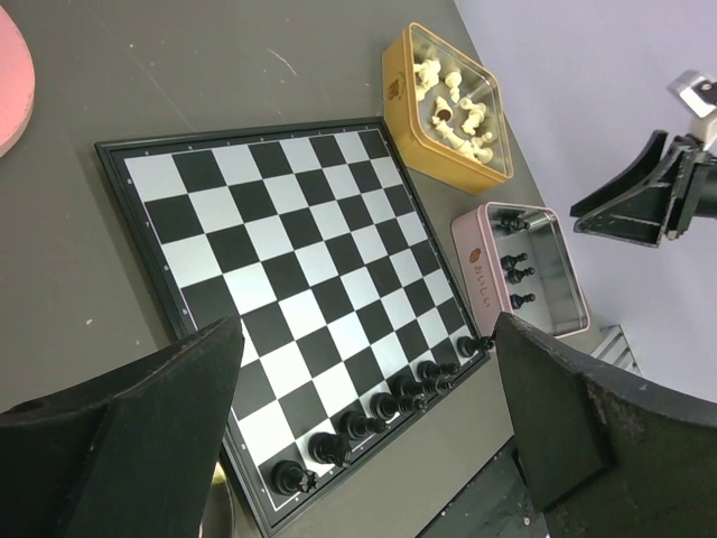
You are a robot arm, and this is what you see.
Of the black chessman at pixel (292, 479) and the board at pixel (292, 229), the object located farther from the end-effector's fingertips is the board.
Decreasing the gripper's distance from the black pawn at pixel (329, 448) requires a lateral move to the left.
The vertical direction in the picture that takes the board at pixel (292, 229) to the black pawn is down.
